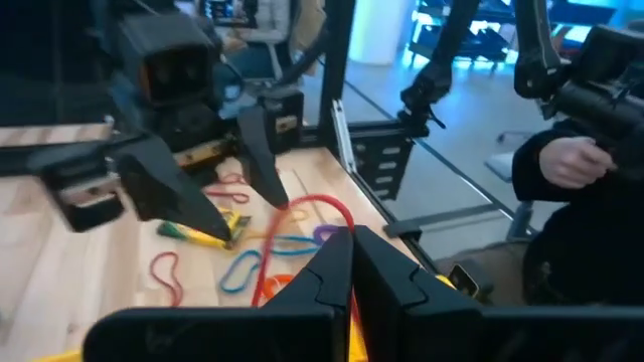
**Tell me how far into the scene point (488, 301) sits, measured from the camera.
A) 0.373 m
B) 0.175 m**
A

**What's the depth to point (140, 295)?
A) 0.375 m
B) 0.191 m**
A

**0.8 m — is point (390, 240) closer than that to the camera?
A) Yes
B) No**
A

**How far is point (390, 240) from point (491, 85)?
A) 8.231 m
B) 4.736 m
C) 2.725 m**
B

**Which one's further back, point (250, 16) or point (423, 154)?
A) point (250, 16)
B) point (423, 154)**
B

**What distance separates point (140, 295) from point (250, 16)?
A) 0.397 m
B) 0.659 m
C) 1.092 m
D) 1.812 m**
D

**Find the real distance, not the image one, between point (488, 301) and point (423, 154).
A) 2.328 m
B) 9.229 m
C) 1.169 m
D) 4.635 m**
A

